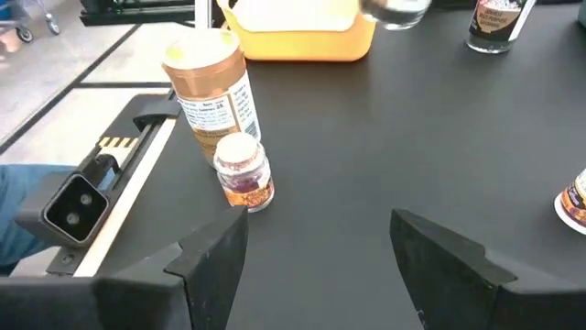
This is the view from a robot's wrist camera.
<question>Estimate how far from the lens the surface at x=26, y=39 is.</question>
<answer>250.2 cm</answer>
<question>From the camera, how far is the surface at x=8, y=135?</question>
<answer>173.1 cm</answer>
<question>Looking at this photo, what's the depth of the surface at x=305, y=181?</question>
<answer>26.7 cm</answer>
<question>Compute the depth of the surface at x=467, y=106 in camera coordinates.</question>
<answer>31.4 cm</answer>
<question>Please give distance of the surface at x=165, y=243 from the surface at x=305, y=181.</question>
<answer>12.7 cm</answer>
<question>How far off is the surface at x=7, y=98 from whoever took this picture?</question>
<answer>200.6 cm</answer>
